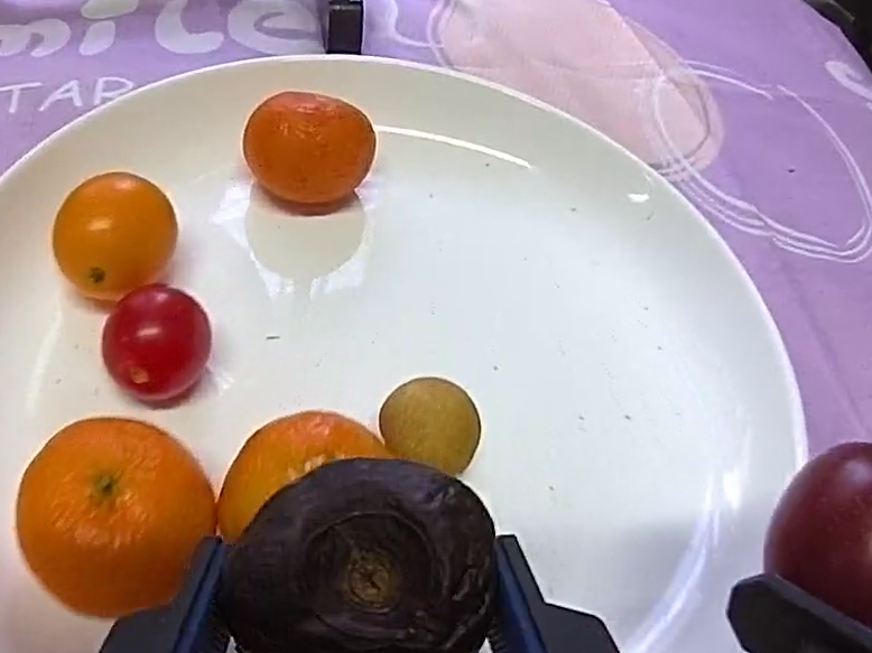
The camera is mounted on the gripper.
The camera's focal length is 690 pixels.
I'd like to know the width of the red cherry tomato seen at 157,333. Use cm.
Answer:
2.8
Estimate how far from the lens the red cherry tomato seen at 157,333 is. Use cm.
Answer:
16.8
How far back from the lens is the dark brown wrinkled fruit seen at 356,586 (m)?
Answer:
0.103
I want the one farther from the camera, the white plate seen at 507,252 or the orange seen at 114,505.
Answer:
white plate
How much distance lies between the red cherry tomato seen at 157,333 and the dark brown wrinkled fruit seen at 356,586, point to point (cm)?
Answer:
9.3
